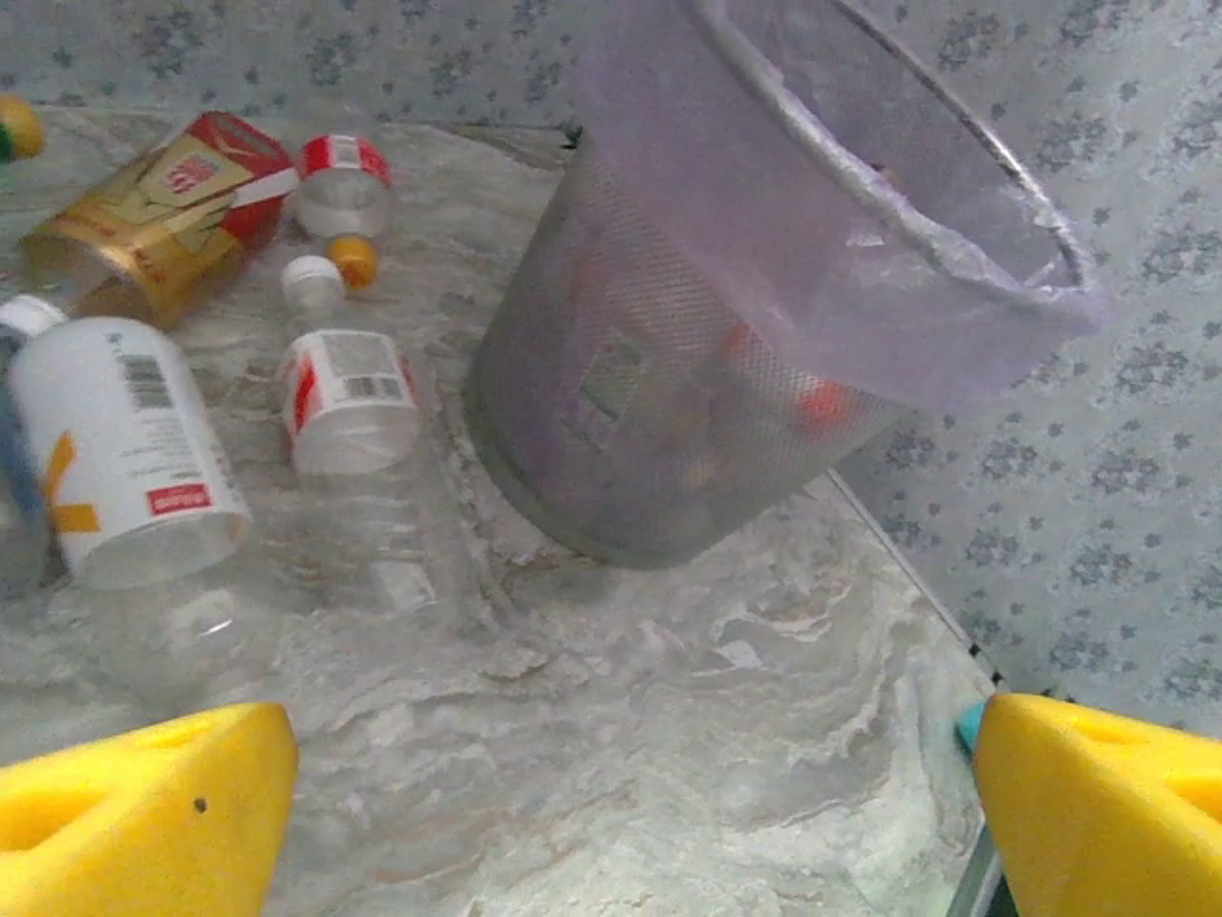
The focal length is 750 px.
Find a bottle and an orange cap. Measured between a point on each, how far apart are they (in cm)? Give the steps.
Bottle: at (149, 516), depth ~ 27.9 cm
Orange cap: at (350, 253), depth ~ 44.5 cm
Difference across the image ~ 14.6 cm
Depth difference = 44.5 - 27.9 = 16.6 cm
Straight-line distance = sqrt(difference across the image**2 + depth difference**2) = sqrt(14.6**2 + 16.6**2) = 22.1 cm
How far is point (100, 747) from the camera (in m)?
0.08
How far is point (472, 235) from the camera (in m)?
0.59
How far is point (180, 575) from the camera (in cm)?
33.4
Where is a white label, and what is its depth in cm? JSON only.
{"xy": [125, 447], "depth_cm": 28.7}
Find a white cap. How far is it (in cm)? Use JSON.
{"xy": [312, 266], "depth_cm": 42.1}
